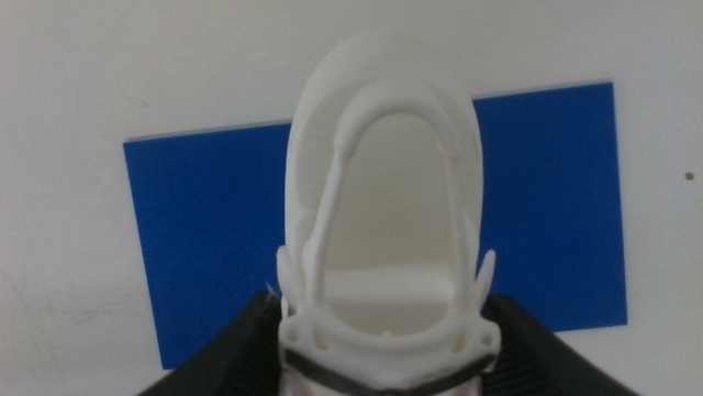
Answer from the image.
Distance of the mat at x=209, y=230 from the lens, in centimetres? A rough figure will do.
21 cm.
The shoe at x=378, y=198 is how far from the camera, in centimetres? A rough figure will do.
14 cm.
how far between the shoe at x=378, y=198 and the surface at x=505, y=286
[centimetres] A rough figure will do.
10 cm.
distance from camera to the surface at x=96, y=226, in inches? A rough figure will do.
8 in.
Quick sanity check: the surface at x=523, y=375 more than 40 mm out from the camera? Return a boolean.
True
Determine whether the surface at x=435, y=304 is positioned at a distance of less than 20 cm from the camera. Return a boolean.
True
